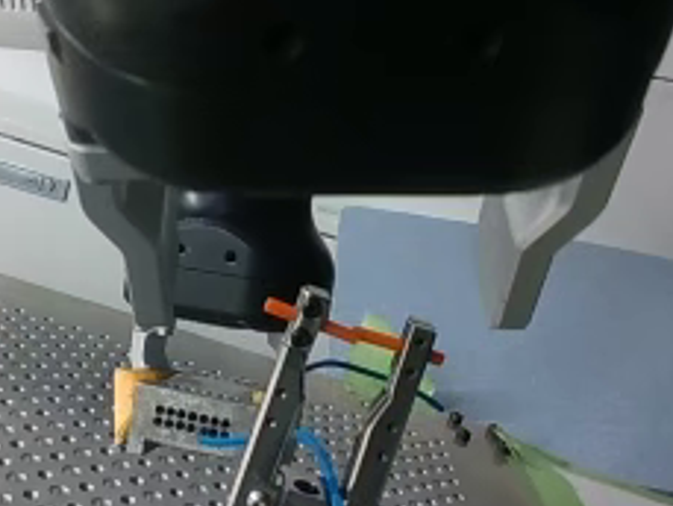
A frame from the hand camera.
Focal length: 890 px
How long would a straight line from the metal clip seen at <271, 445> to the held connector seen at <183, 419> be?
1) 4.9 cm
2) 10.8 cm
Answer: 2) 10.8 cm
need distance point <627, 363> to point <107, 457>
1) 37.1 cm
2) 59.0 cm
Answer: 2) 59.0 cm
Identify the one closer to the camera: the held connector seen at <183, 419> or the metal clip seen at <271, 445>.
1) the held connector
2) the metal clip
Answer: 2) the metal clip
Please compute the straight-line distance between point <506, 492> and point <665, 207>.
1) 21.8 cm
2) 34.8 cm
3) 88.3 cm
4) 55.4 cm
Answer: 3) 88.3 cm
How far is point <374, 498> from where the picture was taken?
1) 4.1 cm
2) 1.9 cm
3) 9.0 cm
4) 19.6 cm
Answer: 4) 19.6 cm
Let me know whether point <627, 363> is farther from the camera than 120 cm.
1) Yes
2) No
Answer: 2) No
